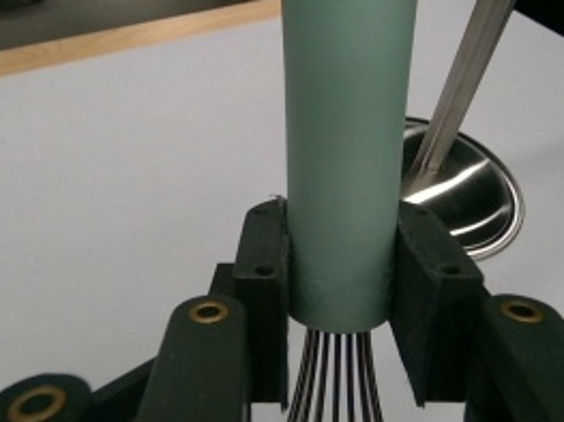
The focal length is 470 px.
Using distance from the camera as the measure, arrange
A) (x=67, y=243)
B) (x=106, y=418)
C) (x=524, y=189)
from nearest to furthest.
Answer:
(x=106, y=418)
(x=67, y=243)
(x=524, y=189)

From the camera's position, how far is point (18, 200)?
0.297 metres

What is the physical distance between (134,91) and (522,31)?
42.9 cm

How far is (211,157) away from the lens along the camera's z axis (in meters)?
0.338

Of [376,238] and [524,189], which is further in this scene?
[524,189]

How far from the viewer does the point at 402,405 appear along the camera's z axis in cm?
23.1

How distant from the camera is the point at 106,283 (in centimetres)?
26.3

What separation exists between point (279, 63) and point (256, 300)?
0.385m

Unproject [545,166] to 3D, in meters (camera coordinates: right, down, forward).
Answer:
(0.209, -0.036, 0.365)

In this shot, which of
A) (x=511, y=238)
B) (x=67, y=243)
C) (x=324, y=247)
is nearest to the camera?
(x=324, y=247)

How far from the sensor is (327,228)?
0.086 metres

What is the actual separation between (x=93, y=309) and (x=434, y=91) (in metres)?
0.337

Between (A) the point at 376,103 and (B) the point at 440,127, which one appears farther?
(B) the point at 440,127

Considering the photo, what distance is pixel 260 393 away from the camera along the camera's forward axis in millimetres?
80

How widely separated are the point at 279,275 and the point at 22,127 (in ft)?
1.097

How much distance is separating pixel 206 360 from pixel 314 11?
0.178ft

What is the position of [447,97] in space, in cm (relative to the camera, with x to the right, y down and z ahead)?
(10.3, -7.1, 28.8)

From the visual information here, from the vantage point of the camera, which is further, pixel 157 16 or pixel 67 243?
pixel 157 16

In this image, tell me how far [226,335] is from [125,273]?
8.65 inches

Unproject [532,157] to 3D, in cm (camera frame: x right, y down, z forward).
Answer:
(20.2, -4.3, 37.0)

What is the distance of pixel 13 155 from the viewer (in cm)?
32.3

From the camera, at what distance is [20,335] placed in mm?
239

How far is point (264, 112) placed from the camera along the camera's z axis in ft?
1.243
